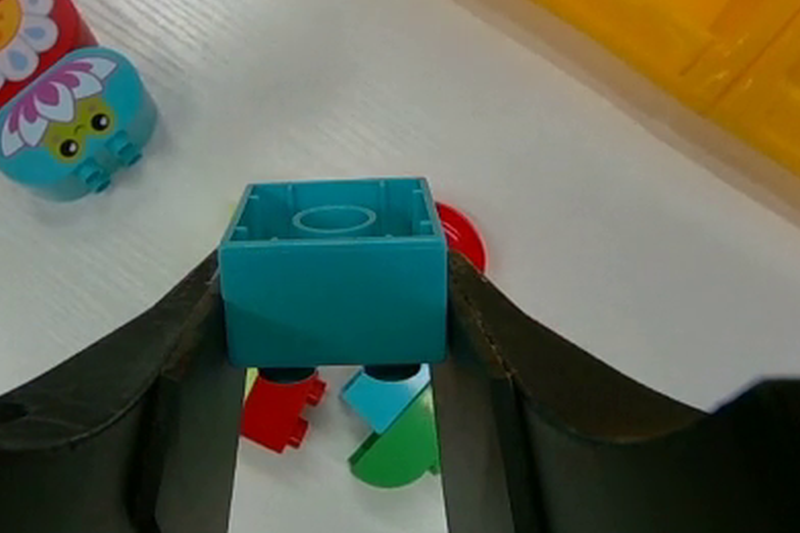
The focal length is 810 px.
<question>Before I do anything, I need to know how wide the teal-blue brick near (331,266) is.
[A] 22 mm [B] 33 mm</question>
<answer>[B] 33 mm</answer>
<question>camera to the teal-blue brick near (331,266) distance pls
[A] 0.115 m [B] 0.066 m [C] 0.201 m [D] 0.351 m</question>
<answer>[A] 0.115 m</answer>
